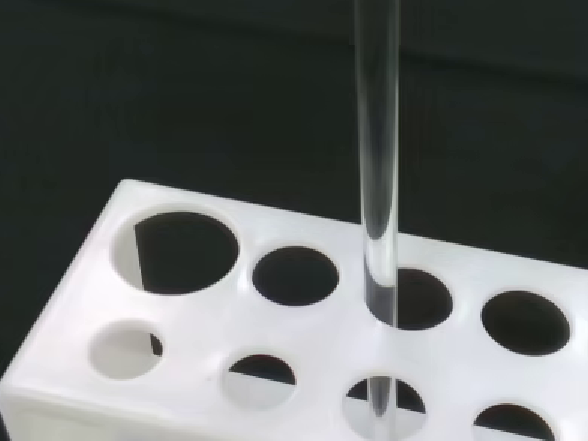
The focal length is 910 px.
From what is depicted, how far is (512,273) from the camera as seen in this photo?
8.91 inches

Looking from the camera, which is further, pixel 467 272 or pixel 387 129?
pixel 467 272

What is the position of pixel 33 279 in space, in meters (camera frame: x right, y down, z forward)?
(-0.093, 0.021, 0.338)

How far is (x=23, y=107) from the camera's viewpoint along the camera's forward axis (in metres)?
0.41

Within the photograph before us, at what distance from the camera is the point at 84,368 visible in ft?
0.67

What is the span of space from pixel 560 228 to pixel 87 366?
217 millimetres

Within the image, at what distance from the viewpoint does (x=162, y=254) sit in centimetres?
34.7

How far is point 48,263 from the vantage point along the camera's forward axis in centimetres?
34.3

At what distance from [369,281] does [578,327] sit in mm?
51

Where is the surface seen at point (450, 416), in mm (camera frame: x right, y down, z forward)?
(34, 42, 197)

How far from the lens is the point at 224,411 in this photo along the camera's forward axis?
19.8 cm

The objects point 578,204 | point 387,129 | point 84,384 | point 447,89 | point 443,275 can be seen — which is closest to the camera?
point 387,129

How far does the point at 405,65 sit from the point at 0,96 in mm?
182

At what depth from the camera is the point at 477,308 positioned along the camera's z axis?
0.717 feet

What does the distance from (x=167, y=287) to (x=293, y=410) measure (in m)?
0.15

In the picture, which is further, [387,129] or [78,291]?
[78,291]

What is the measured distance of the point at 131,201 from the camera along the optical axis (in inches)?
9.51
